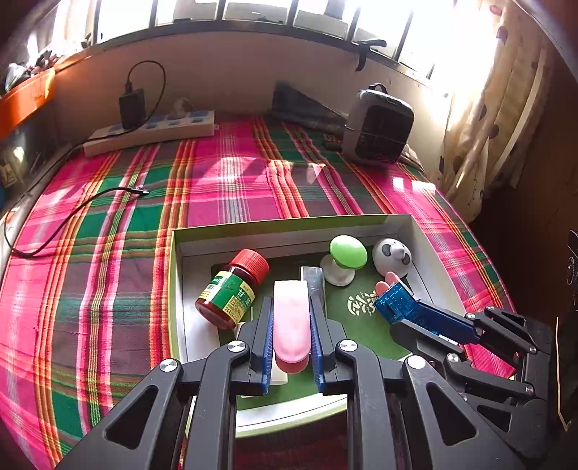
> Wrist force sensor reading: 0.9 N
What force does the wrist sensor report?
The wrist sensor reports 0.9 N.
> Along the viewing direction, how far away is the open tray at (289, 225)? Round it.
19 centimetres
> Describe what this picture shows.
A black robotic gripper reaches over a shallow box of small items on a table with a colorful plaid cloth, near a window.
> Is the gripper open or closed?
It is closed around an object.
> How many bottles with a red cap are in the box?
Just one
